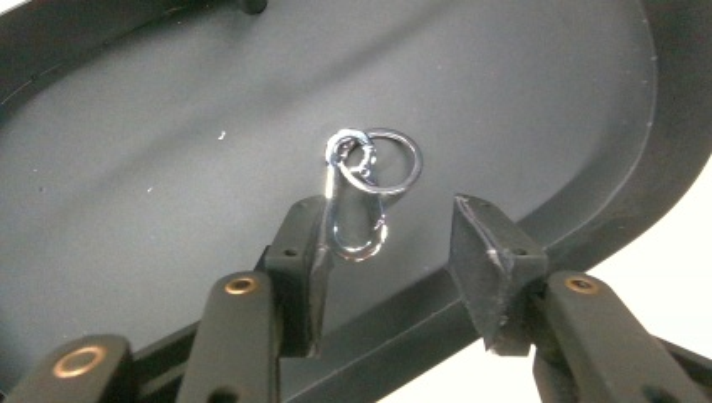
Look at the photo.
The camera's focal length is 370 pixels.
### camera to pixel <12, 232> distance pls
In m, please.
It's 0.133 m away.

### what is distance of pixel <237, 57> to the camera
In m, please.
Around 0.141 m.

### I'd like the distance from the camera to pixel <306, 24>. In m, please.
Close to 0.144 m.

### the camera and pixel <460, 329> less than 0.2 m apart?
Yes

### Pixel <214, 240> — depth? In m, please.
The depth is 0.139 m.

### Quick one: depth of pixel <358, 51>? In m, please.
Estimated at 0.146 m.

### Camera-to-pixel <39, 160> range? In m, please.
The camera is 0.134 m from pixel <39, 160>.

